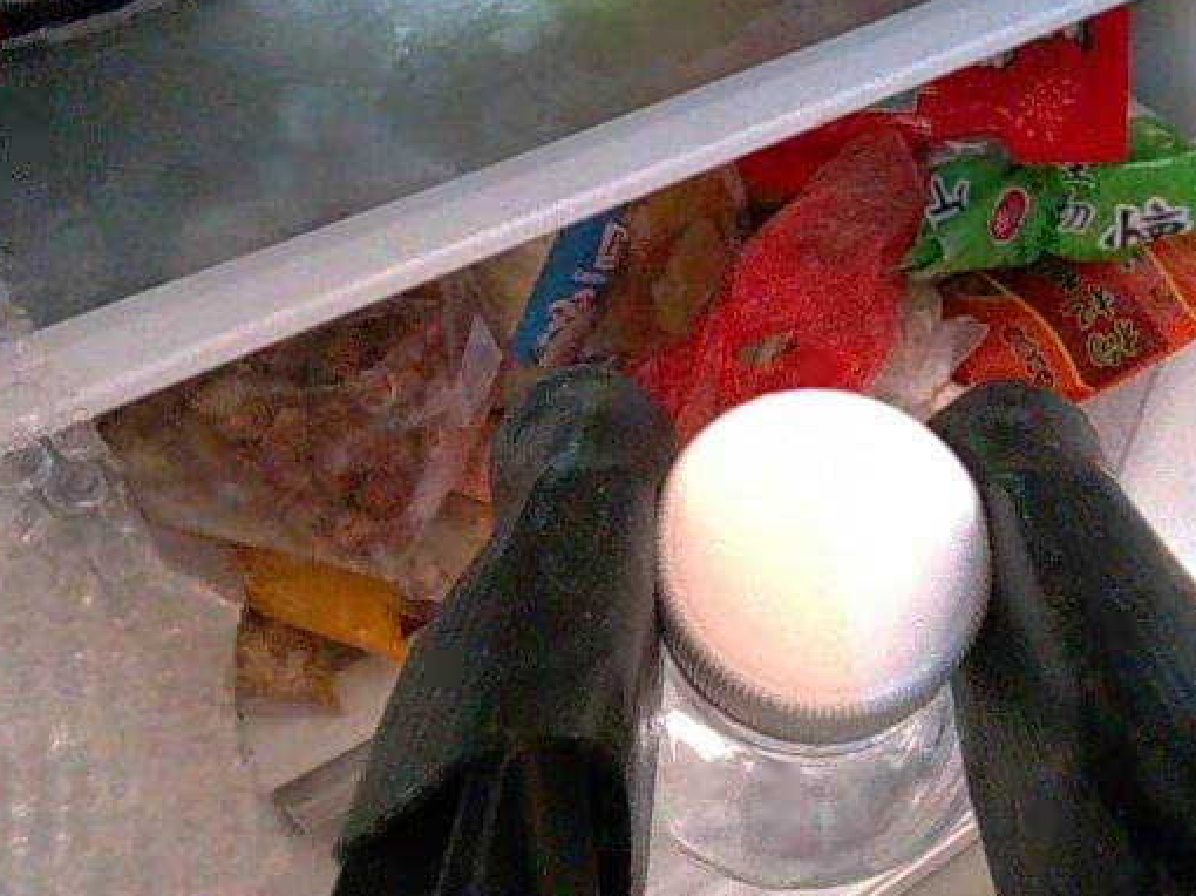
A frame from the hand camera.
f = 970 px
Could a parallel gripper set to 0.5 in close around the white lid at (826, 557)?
no
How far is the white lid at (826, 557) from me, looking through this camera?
about 8 cm
